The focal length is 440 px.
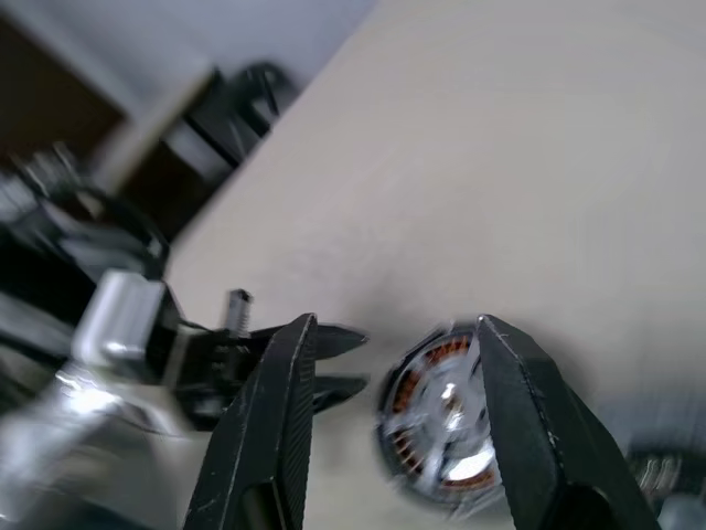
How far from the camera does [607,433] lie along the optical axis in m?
0.067

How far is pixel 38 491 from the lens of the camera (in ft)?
0.733

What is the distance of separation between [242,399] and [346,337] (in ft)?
0.492

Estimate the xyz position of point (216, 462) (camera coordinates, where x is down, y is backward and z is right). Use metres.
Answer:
(0.029, -0.063, -0.019)

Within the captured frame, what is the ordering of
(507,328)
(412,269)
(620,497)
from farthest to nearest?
(412,269) > (507,328) > (620,497)

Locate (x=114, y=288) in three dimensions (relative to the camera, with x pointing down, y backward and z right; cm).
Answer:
(0.9, -18.0, -9.7)

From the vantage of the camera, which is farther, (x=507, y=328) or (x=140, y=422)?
(x=140, y=422)

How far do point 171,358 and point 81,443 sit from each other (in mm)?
85

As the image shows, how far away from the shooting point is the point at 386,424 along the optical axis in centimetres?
19.0

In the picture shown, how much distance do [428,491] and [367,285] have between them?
172mm

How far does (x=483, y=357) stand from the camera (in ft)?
0.318

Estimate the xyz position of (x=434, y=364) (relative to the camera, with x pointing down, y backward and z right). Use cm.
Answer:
(4.3, -19.1, 3.8)

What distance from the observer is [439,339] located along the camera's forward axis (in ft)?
0.648

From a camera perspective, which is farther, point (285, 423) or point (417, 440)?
point (417, 440)

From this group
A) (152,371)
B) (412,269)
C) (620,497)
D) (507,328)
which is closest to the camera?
(620,497)

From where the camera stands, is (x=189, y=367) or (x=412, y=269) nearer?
(x=189, y=367)

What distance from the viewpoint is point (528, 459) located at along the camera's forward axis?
6.9 centimetres

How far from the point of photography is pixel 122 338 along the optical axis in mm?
168

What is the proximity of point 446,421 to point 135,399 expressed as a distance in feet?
0.439

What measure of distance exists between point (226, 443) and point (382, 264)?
0.862ft

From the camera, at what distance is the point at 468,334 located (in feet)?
0.627

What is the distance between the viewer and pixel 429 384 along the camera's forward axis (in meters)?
0.188
